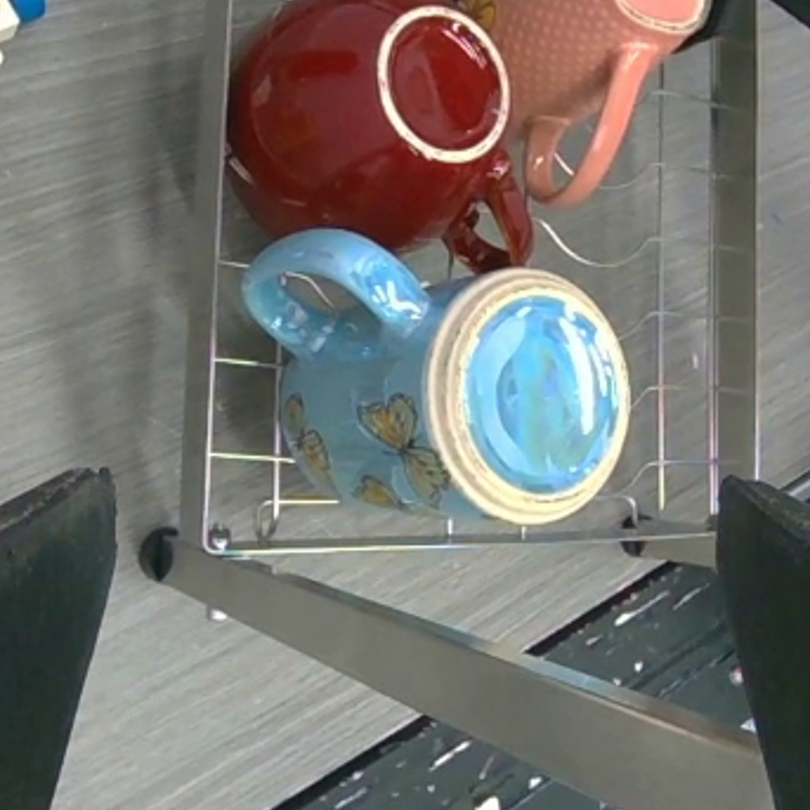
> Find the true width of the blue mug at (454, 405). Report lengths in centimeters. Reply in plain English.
The blue mug at (454, 405) has a width of 7.9 centimetres.
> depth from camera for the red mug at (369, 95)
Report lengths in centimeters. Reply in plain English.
The range from the camera to the red mug at (369, 95) is 35.0 centimetres.
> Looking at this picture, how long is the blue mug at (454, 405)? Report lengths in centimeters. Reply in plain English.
The estimated length of the blue mug at (454, 405) is 12.5 centimetres.
